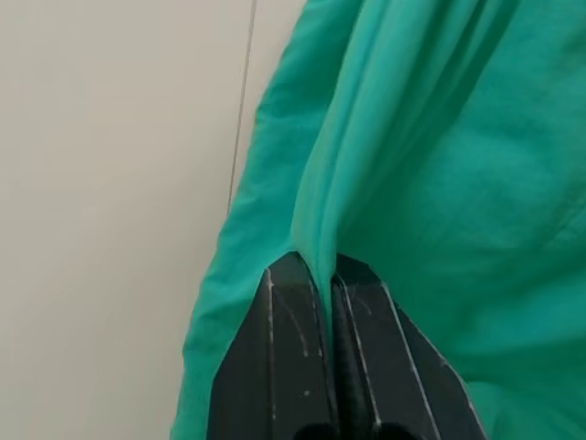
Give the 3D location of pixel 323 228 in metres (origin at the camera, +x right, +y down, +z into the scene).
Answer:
(0.005, 0.001, 0.080)

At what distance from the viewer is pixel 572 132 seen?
0.102 meters

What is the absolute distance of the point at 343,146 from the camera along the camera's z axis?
0.275 feet

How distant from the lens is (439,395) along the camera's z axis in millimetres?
62

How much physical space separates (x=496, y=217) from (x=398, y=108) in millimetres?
33

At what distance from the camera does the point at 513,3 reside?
101mm

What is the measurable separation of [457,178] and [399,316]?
4.3 centimetres

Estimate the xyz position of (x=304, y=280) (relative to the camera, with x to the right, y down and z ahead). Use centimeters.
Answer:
(0.2, 0.9, 7.6)

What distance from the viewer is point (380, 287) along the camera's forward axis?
0.246ft

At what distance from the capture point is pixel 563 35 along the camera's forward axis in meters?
0.102

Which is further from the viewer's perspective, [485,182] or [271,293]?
[485,182]

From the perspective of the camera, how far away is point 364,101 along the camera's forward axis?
0.274ft

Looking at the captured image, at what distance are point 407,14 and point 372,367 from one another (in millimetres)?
58

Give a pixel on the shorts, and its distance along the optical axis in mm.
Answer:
(448, 150), 104 mm

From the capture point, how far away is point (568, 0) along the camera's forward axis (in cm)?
10.1

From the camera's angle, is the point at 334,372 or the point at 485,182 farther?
the point at 485,182
